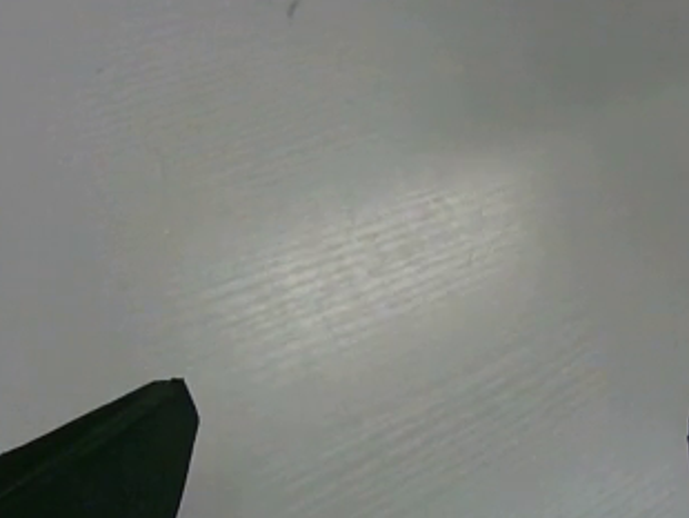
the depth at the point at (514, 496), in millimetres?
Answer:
It's 346 mm away.
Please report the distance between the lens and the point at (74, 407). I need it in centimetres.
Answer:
I'd say 30.5 cm.
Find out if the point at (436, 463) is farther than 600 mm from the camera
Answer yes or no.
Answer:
No
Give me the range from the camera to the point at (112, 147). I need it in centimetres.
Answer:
Close to 32.3 cm.
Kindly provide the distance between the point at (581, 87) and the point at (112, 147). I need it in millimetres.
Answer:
Close to 201 mm.
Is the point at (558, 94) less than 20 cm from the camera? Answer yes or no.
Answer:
No
